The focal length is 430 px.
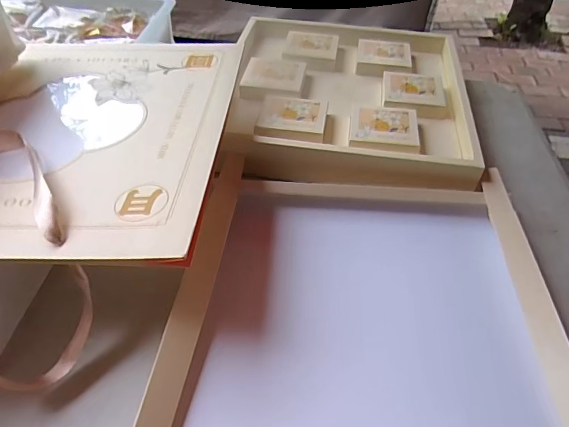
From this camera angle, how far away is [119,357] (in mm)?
387

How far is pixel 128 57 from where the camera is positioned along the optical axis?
21.88 inches

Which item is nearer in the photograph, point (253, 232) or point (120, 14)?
point (253, 232)

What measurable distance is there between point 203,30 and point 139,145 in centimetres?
210.4

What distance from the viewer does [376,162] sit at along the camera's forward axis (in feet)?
1.69

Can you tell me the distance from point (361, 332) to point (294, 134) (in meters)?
0.25

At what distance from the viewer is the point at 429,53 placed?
71.3 cm

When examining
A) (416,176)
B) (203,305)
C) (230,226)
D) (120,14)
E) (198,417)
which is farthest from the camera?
(120,14)

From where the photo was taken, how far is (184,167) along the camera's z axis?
39.6cm

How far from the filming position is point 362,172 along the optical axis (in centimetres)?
51.9

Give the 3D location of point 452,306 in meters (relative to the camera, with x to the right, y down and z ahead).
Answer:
(0.166, 0.091, 0.411)

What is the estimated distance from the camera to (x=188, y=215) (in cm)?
34.9

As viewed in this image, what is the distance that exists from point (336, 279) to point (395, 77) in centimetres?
34.7

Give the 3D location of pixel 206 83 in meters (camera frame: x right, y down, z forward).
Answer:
(-0.090, -0.150, 0.502)

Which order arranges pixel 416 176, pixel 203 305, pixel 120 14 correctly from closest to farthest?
pixel 203 305
pixel 416 176
pixel 120 14

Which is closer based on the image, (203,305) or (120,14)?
(203,305)

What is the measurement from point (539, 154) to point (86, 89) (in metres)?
0.60

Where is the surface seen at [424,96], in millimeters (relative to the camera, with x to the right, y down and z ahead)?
(198, -165, 590)

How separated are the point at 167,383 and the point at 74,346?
8.5 cm

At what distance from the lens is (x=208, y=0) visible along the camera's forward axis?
2337 mm

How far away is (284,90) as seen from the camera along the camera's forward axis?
0.60m

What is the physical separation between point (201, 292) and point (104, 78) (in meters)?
0.29

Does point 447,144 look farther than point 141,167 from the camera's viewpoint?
Yes
